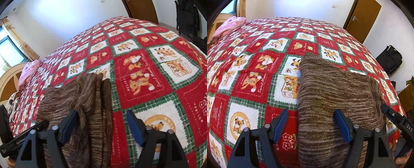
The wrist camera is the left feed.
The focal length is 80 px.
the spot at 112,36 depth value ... 0.319 meters
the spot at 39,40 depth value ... 1.078 meters
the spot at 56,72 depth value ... 0.342 meters
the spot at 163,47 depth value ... 0.159 meters
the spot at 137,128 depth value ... 0.072 meters
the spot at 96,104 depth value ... 0.126 meters
